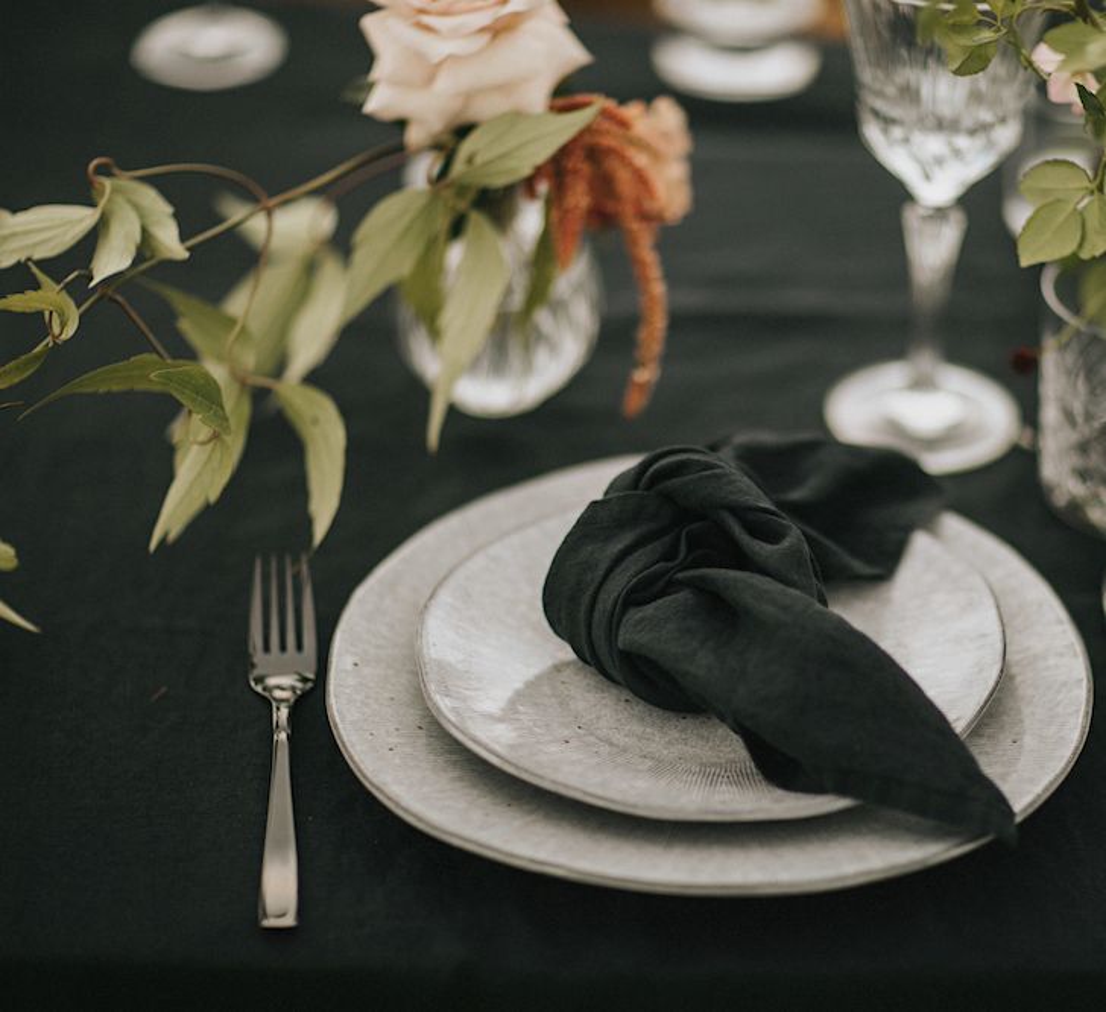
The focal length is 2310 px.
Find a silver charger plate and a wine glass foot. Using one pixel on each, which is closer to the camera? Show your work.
Silver charger plate: at (655, 847), depth ≈ 74.2 cm
Wine glass foot: at (925, 415), depth ≈ 103.4 cm
Compare the depths: 74.2 < 103.4
Closer: silver charger plate
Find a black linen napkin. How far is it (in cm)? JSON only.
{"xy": [763, 614], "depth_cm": 76.7}
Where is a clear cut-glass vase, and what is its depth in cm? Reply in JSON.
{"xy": [514, 338], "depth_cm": 103.9}
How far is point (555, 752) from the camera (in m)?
0.77
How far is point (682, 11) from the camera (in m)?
1.41
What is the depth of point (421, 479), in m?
1.00
